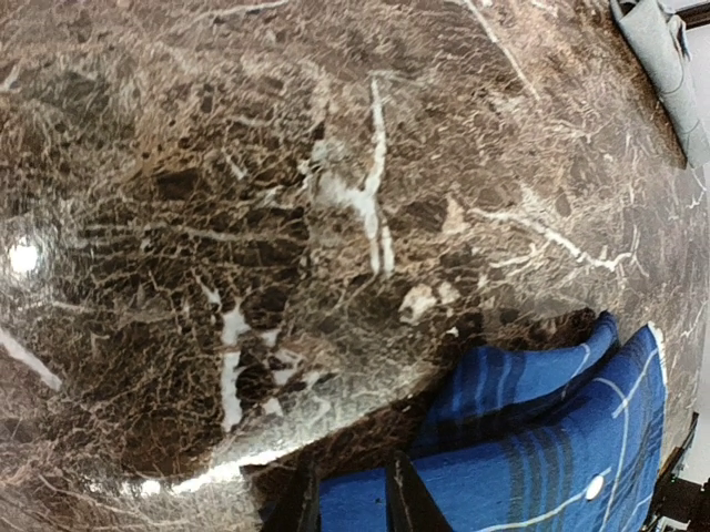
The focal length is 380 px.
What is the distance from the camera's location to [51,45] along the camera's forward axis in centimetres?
7.8

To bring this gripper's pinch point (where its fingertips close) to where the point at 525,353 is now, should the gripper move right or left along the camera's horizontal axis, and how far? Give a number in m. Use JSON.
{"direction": "right", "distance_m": 0.069}

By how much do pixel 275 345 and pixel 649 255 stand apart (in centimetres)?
31.2

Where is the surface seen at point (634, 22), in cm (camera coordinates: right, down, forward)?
(25.7, -21.8, 22.0)

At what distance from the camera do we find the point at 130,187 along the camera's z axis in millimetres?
94

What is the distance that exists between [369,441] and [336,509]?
1.23 inches

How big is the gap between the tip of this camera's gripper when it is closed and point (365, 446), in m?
0.040

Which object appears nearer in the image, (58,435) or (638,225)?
(58,435)

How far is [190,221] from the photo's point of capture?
0.102 metres

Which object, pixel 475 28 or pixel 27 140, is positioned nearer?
pixel 27 140

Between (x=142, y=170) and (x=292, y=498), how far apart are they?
0.093 metres

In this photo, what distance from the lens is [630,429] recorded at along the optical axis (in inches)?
5.98

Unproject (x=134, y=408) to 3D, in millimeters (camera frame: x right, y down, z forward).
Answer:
(-62, 42, 95)

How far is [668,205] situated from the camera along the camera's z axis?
0.280m

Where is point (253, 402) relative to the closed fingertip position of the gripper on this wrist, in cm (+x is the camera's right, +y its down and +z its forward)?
(-3.1, -1.2, 1.9)

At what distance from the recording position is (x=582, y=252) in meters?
0.192

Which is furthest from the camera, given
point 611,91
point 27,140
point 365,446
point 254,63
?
point 611,91

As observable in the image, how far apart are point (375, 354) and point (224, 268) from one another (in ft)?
0.195

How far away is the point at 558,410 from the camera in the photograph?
14.3cm

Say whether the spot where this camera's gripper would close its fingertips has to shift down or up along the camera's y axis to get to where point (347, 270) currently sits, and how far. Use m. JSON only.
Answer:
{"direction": "up", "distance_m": 0.053}

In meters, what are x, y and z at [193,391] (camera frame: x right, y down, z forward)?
(-0.045, 0.037, 0.103)

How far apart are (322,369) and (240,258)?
0.147 feet

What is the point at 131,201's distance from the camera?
94mm

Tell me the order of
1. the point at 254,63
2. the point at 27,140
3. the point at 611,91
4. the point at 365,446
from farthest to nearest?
the point at 611,91 → the point at 365,446 → the point at 254,63 → the point at 27,140

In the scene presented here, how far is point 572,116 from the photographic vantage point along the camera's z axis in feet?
0.619

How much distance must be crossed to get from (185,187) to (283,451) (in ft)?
0.293

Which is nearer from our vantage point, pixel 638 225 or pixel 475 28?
pixel 475 28
